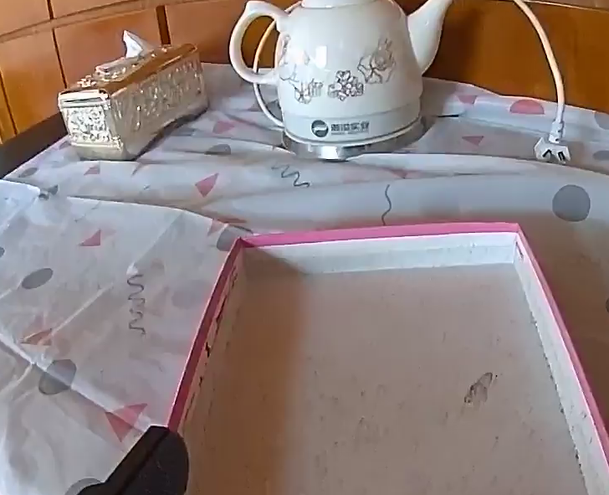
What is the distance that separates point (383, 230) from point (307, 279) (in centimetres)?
5.9

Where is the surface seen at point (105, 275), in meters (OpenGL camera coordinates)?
(-0.160, -0.020, -0.390)

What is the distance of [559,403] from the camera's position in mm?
223

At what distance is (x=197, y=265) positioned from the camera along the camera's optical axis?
1.247ft

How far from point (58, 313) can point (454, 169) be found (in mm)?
337

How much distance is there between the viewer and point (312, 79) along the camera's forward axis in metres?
0.466

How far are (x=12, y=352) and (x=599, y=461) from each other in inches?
14.42

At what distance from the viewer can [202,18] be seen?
0.731 m

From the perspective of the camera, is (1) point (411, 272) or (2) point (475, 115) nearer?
(1) point (411, 272)

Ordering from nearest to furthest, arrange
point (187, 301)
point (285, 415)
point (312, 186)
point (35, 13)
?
point (285, 415)
point (187, 301)
point (312, 186)
point (35, 13)

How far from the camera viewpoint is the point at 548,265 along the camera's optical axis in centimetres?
31.4

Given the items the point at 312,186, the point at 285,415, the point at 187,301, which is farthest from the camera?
the point at 312,186

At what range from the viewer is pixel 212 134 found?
59.8cm

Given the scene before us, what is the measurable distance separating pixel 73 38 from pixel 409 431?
1.025 metres

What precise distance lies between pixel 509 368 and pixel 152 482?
0.687 feet

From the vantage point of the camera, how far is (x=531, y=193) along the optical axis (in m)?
0.369

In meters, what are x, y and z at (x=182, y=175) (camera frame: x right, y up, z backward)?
(-0.124, 0.072, -0.508)

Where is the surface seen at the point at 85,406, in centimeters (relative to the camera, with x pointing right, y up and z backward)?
(-13.2, -8.9, -27.3)

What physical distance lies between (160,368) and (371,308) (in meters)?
0.133

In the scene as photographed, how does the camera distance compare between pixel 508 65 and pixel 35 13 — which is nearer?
pixel 508 65

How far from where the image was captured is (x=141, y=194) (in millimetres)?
497

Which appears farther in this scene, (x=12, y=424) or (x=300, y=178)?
(x=300, y=178)

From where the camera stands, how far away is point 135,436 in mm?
251
